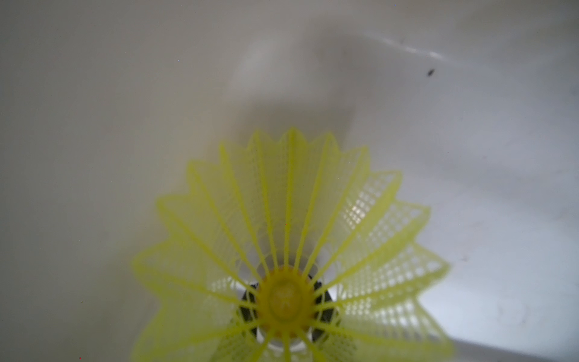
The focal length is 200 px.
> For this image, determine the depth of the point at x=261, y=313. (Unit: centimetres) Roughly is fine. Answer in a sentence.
Measured from the camera, the point at x=261, y=313 is 9 cm away.
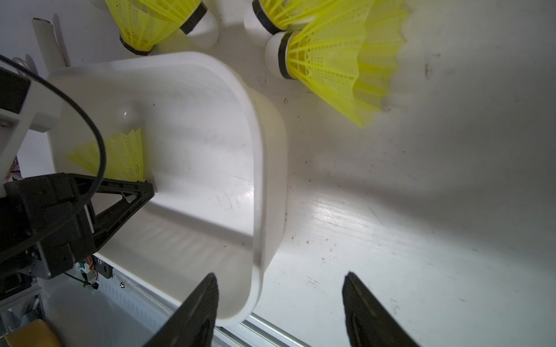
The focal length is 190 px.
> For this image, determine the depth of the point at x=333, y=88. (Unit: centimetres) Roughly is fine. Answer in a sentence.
Measured from the camera, the point at x=333, y=88 is 10 cm away.
